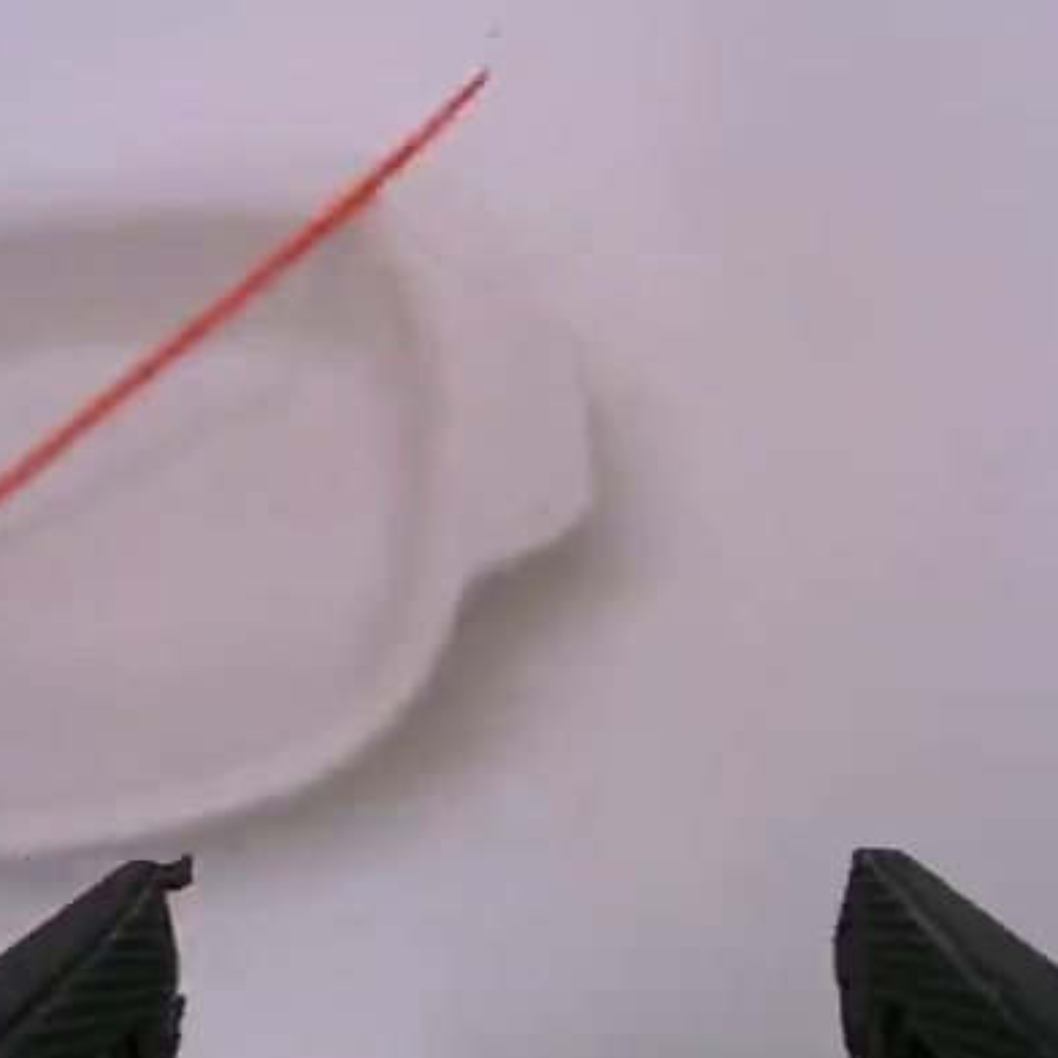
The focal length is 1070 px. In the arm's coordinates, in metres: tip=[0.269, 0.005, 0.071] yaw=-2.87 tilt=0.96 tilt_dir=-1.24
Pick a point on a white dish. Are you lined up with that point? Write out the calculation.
White dish: at (209, 607)
Spot straight below the gripper: (568, 1012)
Offset right in the image ≈ -0.075 m
Offset up in the image ≈ 0.080 m
Image right, in the arm's axes = (cos(yaw), sin(yaw)) = (cos(-2.87), sin(-2.87)) = (-0.963, -0.268)
Image up, in the arm's axes = (-sin(yaw), cos(yaw)) = (0.268, -0.963)
Move = offset right × image right + offset up × image up = -0.075 × (-0.963, -0.268) + 0.080 × (0.268, -0.963) = (0.094, -0.057) m
New position = tip + move = (0.269, 0.005) + (0.094, -0.057) = (0.363, -0.052) m
Length of the move = √(0.094² + (-0.057)²) = 0.110 m
Lined up (within 0.02 m)? 0.110 ≥ 0.02, so no
